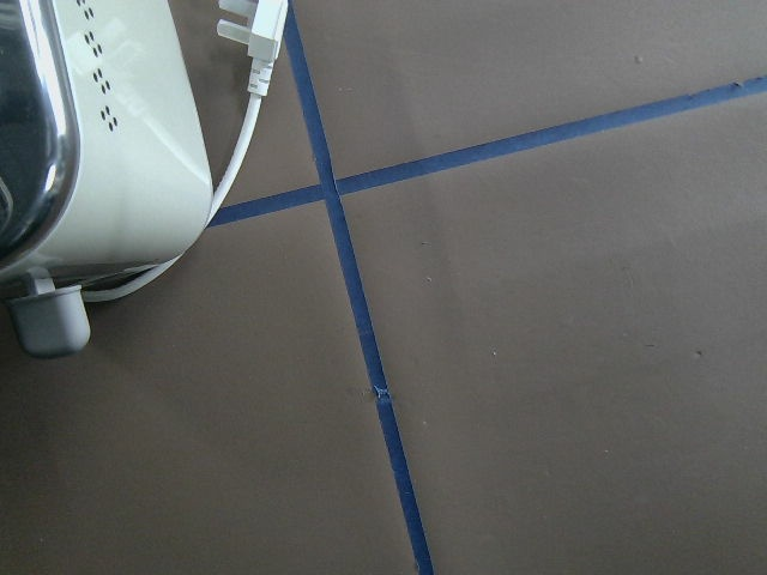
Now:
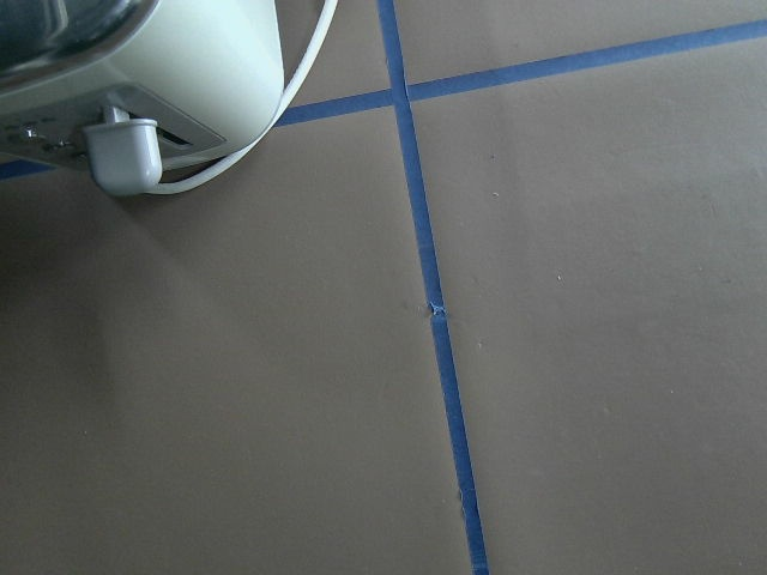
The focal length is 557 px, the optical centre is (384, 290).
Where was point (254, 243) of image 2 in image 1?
[197, 342]
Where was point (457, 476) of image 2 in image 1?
[412, 549]
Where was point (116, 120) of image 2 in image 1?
[40, 292]
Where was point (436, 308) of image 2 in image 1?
[380, 391]
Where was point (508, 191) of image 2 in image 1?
[441, 275]
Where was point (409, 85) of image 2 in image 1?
[337, 180]
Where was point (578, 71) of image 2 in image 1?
[498, 157]
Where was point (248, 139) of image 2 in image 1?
[182, 247]
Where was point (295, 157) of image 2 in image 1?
[231, 255]
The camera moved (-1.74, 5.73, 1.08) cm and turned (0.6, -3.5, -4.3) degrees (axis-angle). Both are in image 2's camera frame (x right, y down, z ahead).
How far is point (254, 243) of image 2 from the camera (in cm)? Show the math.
Same point in image 1: (197, 342)
Lens distortion: small
Corrected for the turn = (197, 342) rotated by (-0.6, 3.5, 4.3) degrees = (230, 334)
Parallax in y = 334 - 243 = 91 px
Pixels from centre = 334 - 290 = 44 px
Depth = (focal length * move down - pixels from centre * move ahead) / parallax = (557 * 5.73 - 44 * 1.08) / 91 = (3191.61 - 47.52) / 91 = 3144.09 / 91 = 34.6 cm
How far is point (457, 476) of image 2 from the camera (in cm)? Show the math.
Same point in image 1: (412, 549)
Lens distortion: small
Corrected for the turn = (412, 549) rotated by (-0.6, 3.5, 4.3) degrees = (427, 560)
Parallax in y = 560 - 476 = 84 px
Pixels from centre = 560 - 290 = 270 px
Depth = (focal length * move down - pixels from centre * move ahead) / parallax = (557 * 5.73 - 270 * 1.08) / 84 = (3191.61 - 291.6) / 84 = 2900.01 / 84 = 34.5 cm
